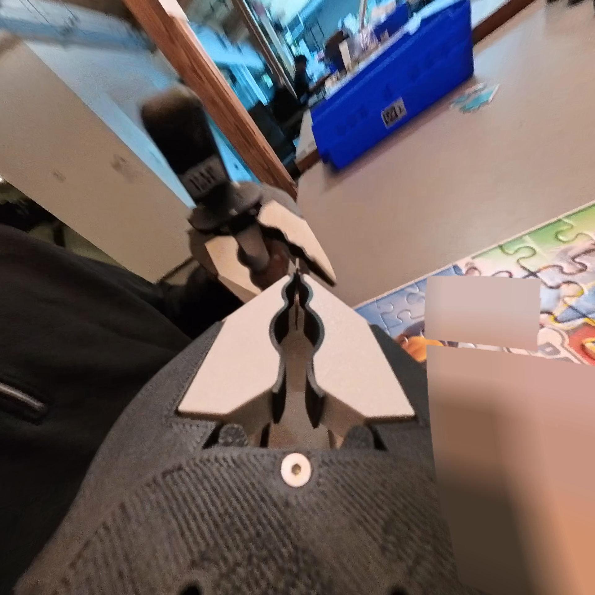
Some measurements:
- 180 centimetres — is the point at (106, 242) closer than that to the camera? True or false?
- false
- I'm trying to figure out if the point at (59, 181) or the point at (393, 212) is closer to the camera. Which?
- the point at (393, 212)
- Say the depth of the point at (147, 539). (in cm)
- 4.1 centimetres
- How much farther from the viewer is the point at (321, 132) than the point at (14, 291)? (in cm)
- 23.8 centimetres
